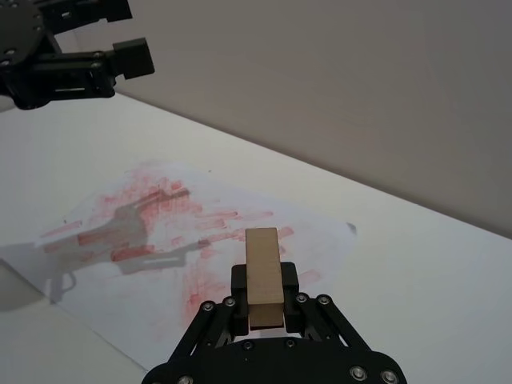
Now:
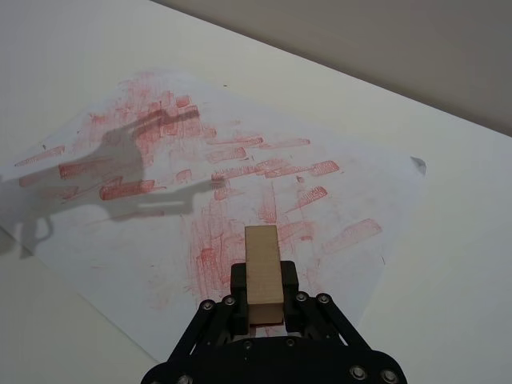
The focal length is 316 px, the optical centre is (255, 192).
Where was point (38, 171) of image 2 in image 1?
[60, 240]
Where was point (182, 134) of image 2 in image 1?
[175, 209]
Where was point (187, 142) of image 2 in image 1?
[179, 216]
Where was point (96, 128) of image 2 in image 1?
[107, 206]
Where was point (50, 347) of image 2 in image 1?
[72, 374]
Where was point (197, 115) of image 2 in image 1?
[187, 195]
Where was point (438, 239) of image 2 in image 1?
[365, 281]
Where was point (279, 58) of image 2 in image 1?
[250, 150]
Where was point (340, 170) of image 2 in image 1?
[294, 234]
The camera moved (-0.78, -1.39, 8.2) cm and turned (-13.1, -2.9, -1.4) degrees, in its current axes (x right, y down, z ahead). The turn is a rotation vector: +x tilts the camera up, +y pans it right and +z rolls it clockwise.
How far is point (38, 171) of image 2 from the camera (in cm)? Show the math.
Same point in image 1: (60, 240)
Lens distortion: small
Corrected for the turn = (60, 240) rotated by (13.1, 2.9, 1.4) degrees = (82, 163)
Disparity in x = 82 - 38 = 44 px
Pixels from centre = 82 - 255 = -173 px
Depth = (focal length × move right - pixels from centre × move ahead) / disparity = (316 × (-0.78) - (-173) × 8.2) / 44 = (-246.48 - (-1418.6)) / 44 = 1172.12 / 44 = 26.6 cm
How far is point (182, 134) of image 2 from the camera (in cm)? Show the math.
Same point in image 1: (175, 209)
Lens distortion: small
Corrected for the turn = (175, 209) rotated by (13.1, 2.9, 1.4) degrees = (191, 135)
Disparity in x = 191 - 182 = 9 px, too small to triangulate
Estimated depth ≈ 27.3 cm
